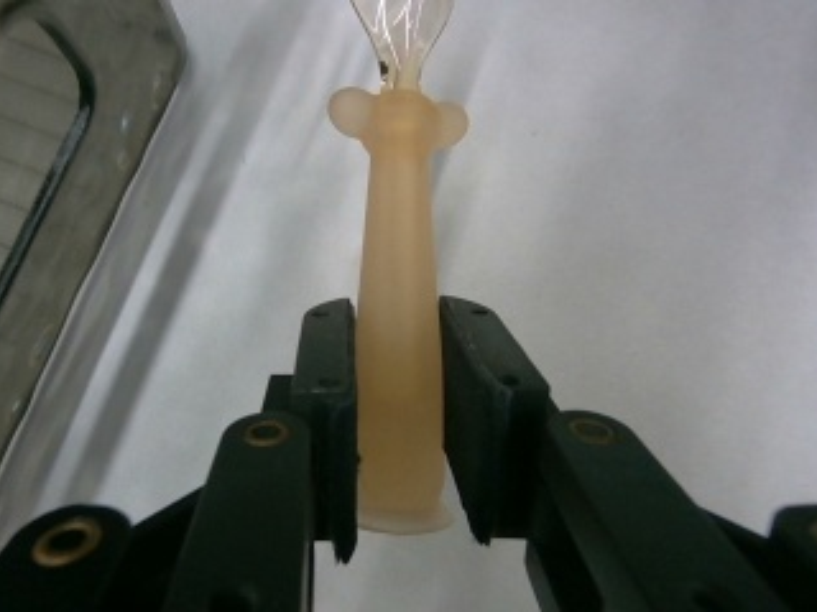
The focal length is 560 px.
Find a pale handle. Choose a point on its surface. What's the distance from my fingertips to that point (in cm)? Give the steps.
Where the fingertips would meet: pixel (396, 343), depth ≈ 11.4 cm
Pale handle: pixel (404, 126), depth ≈ 8.6 cm
Ahead = object depth − fingertip depth = 8.6 − 11.4 = -2.8 cm
Right of the fingertips ≈ -0.1 cm
Down from the fingertips ≈ -3.5 cm
Straight-line distance = √(ahead² + right² + down²) = √((-2.8)² + (-0.1)² + (-3.5)²) = 4.5 cm
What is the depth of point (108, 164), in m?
0.127
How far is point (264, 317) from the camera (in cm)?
13.9
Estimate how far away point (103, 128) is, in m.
0.119
